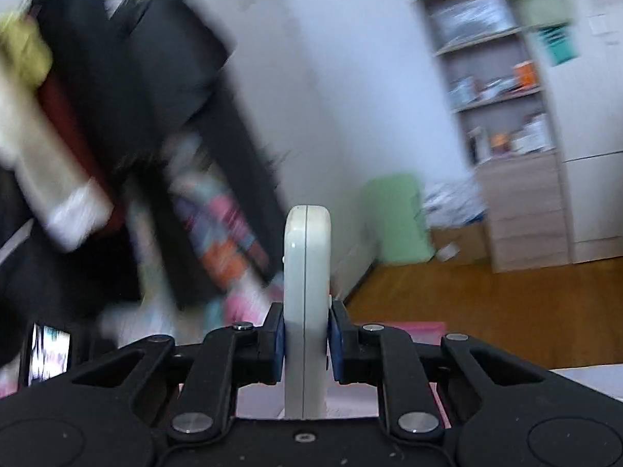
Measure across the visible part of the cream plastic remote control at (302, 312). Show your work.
Real span ≈ 1.4 cm
Edges: (283, 312), (328, 312)
Apparent span = 328 - 283 = 45 px
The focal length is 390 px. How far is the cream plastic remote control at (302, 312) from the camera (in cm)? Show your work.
Depth = focal length · real span / apparent span = 390 · 1.4 / 45 = 12.1 cm
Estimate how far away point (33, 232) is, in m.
0.556
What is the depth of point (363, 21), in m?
2.056
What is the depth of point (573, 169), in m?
1.471
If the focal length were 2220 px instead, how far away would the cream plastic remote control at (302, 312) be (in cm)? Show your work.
Depth = focal length · real span / apparent span = 2220 · 1.4 / 45 = 69.1 cm
